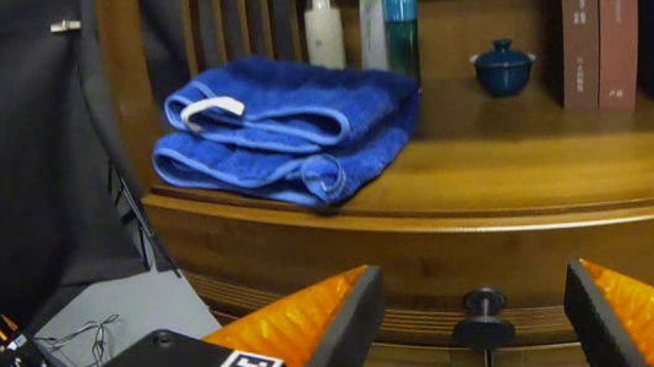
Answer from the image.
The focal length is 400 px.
What is the Euclidean distance between the small blue lidded cup near (502, 70) and the folded blue towel near (284, 129) in cm?
It comes to 24.7 centimetres.
What is the Euclidean distance between the white bottle near (321, 17) and the spot at pixel (589, 10) in cm?
It comes to 29.1 centimetres.
What is the Euclidean distance between the countertop near (586, 158) and the spot at pixel (534, 252) in cm?
It comes to 9.8 centimetres.
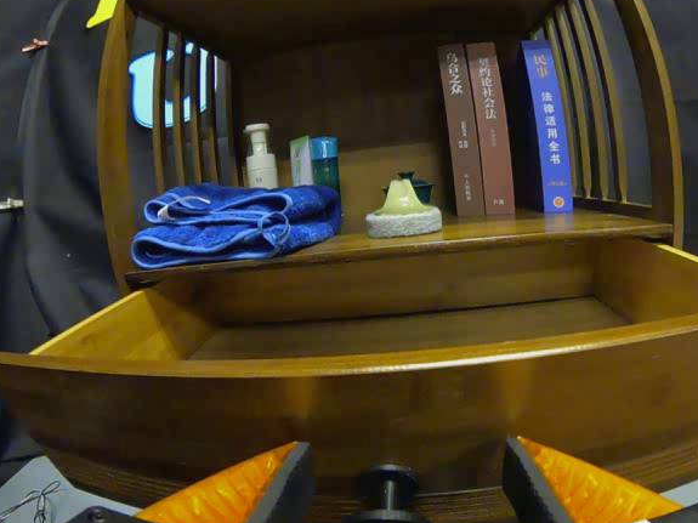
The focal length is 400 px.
What is the Euclidean distance between the spot at pixel (180, 96) and the spot at pixel (114, 155) in cm?
It comes to 17.6 centimetres.
What is the Euclidean distance between the spot at pixel (523, 501) and the spot at pixel (142, 231) in cm?
It comes to 38.4 centimetres.
What is the Euclidean distance between the spot at pixel (363, 205) and the spot at pixel (296, 336) in cm?
It comes to 30.7 centimetres.
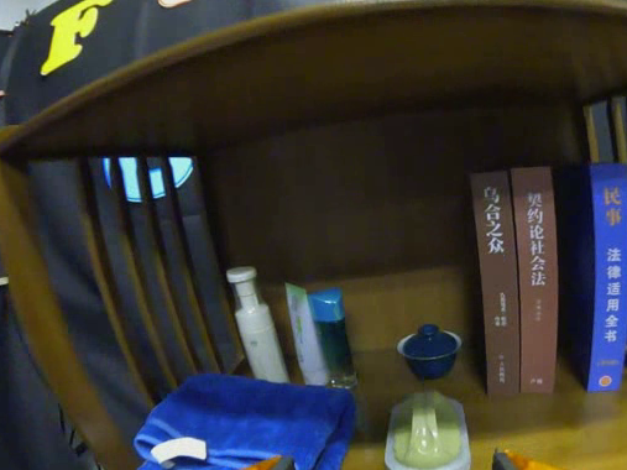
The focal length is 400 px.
What is the Euclidean distance between the blue lidded cup near (428, 349) and the teal bottle near (334, 338) in cm?
It comes to 11.0 centimetres.
What is the Euclidean distance between the spot at pixel (589, 290) and the wooden cabinet near (386, 63) in cm?
It comes to 30.3 centimetres.
What is the Euclidean distance between the white bottle near (257, 324) and the folded blue towel near (244, 432) in cm?
It comes to 17.7 centimetres.
